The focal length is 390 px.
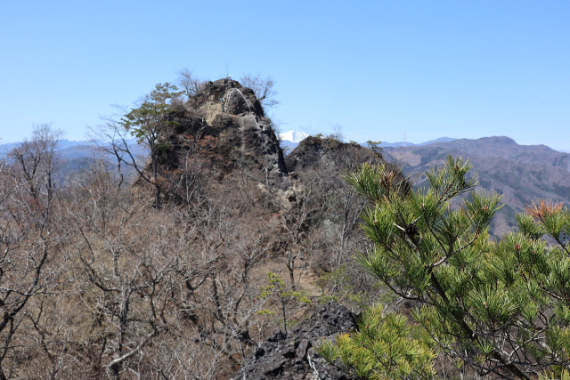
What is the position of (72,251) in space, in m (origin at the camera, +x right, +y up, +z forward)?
(-7.66, -2.22, 14.15)

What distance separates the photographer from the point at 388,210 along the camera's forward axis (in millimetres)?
2594

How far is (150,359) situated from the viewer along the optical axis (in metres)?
10.3

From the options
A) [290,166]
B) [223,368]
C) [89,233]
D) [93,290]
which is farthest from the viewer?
[290,166]

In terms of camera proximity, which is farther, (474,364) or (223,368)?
(223,368)

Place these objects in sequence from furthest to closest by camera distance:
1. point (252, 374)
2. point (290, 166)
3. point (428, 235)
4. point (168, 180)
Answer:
1. point (290, 166)
2. point (168, 180)
3. point (252, 374)
4. point (428, 235)

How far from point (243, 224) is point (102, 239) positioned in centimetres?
632

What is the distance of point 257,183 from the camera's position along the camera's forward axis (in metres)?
23.4

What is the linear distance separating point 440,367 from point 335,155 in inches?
699

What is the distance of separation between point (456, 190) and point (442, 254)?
22.3 inches

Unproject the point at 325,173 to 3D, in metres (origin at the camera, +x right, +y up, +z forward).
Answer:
(2.59, 1.02, 25.05)

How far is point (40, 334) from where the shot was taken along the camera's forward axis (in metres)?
9.56

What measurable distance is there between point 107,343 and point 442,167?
1216cm

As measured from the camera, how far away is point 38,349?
9.97 m

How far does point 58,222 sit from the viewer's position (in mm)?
17688

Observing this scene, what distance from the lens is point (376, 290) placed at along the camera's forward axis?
1523 cm

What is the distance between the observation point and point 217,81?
28812mm

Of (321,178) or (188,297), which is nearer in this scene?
(188,297)

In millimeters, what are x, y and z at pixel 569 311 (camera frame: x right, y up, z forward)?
(2144, -919, 2957)

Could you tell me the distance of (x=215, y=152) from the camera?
968 inches

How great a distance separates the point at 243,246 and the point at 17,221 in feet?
33.8

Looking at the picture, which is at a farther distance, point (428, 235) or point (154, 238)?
point (154, 238)

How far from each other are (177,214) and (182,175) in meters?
4.20
